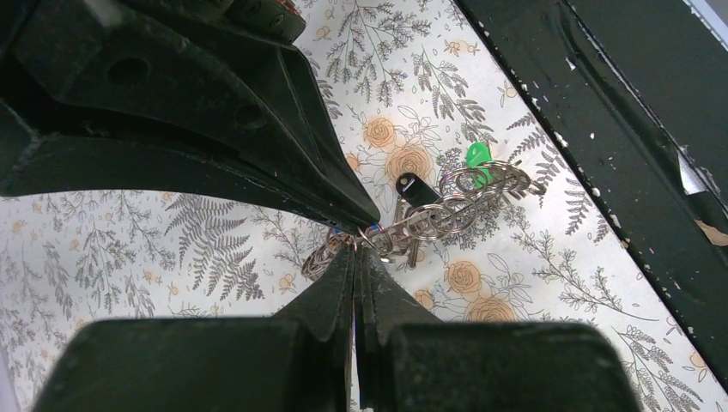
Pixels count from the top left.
Q: Depth of point (263,308) from the viewer?
A: 368mm
Q: Which has the lower depth value, point (549,239) or point (59,246)?
A: Point (549,239)
Q: Estimate the distance between the camera and point (106,26).
A: 62mm
Q: Which has the lower depth value, point (130,308) or point (124,188)?
A: Point (124,188)
Q: Please report the distance between the lens and point (168,145).
A: 95mm
